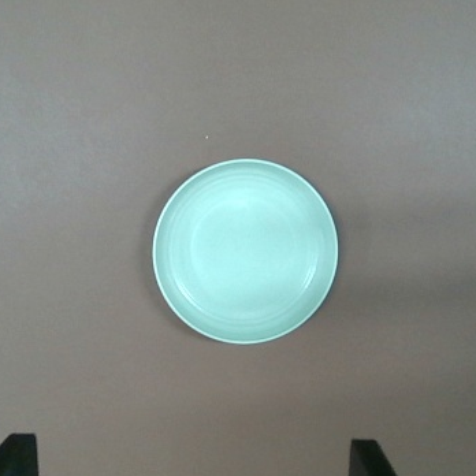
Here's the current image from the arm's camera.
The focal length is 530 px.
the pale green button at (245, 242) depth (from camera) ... 53 centimetres
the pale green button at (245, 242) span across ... 18 centimetres
